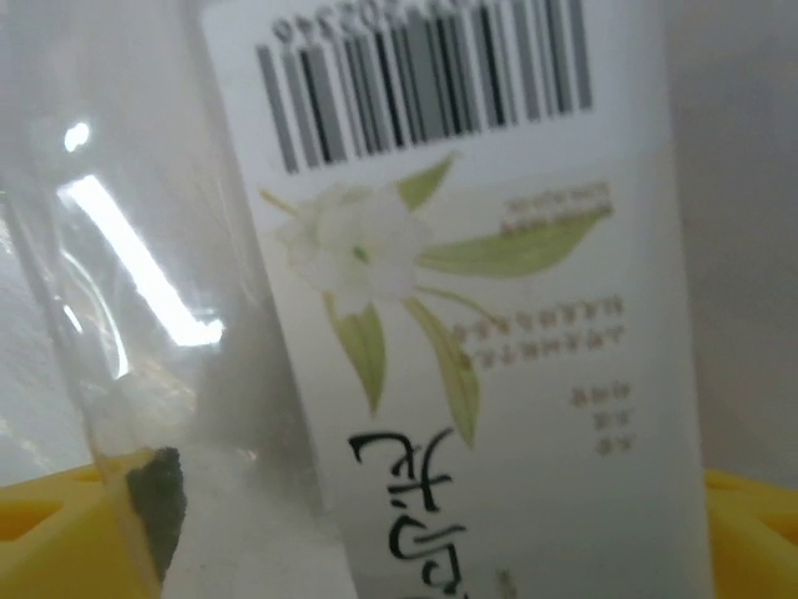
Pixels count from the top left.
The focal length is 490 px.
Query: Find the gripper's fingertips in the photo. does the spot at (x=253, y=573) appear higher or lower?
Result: Lower.
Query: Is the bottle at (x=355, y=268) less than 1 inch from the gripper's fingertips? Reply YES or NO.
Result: NO.
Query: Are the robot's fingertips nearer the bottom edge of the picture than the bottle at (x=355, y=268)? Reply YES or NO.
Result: YES.
